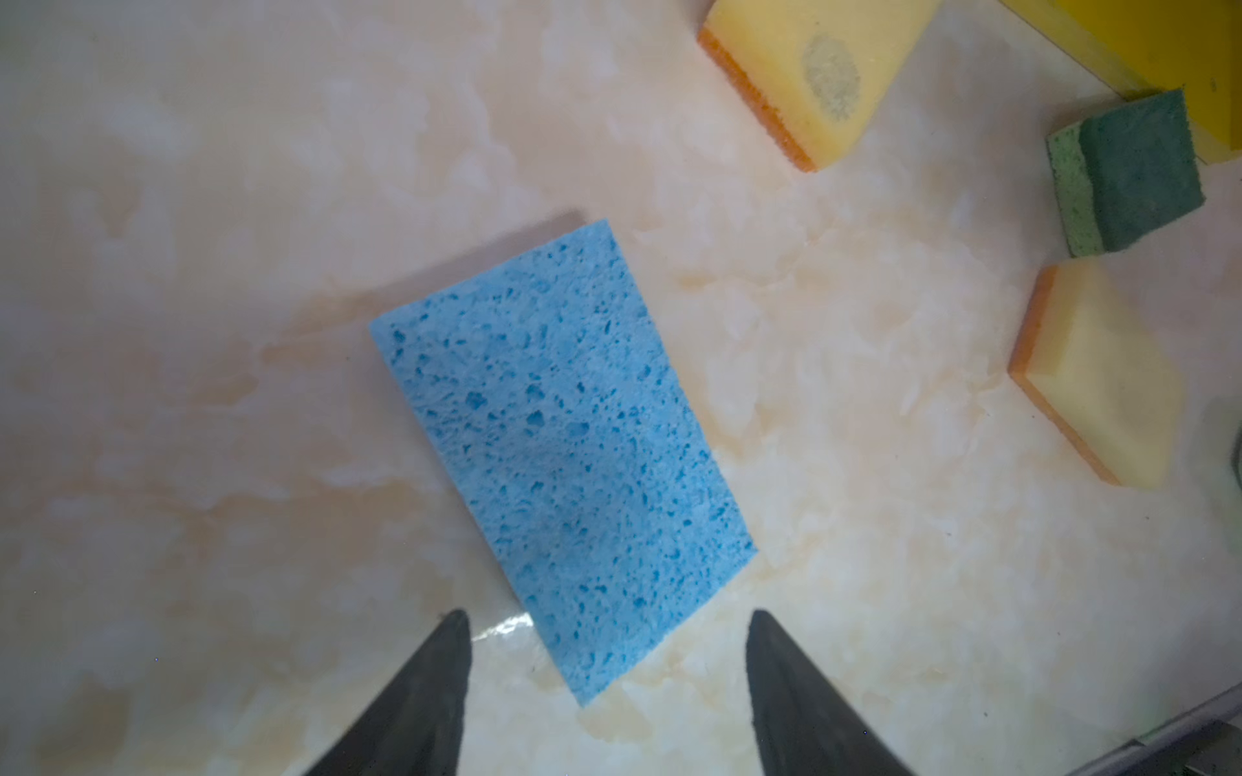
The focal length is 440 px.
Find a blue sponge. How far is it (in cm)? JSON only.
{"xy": [528, 359], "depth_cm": 13.0}
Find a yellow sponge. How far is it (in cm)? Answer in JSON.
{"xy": [1093, 370], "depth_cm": 22.0}
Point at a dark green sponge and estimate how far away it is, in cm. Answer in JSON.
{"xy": [1101, 157], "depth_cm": 23.2}
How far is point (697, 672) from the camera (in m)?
0.160
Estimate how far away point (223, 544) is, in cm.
11.0
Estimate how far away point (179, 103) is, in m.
0.109
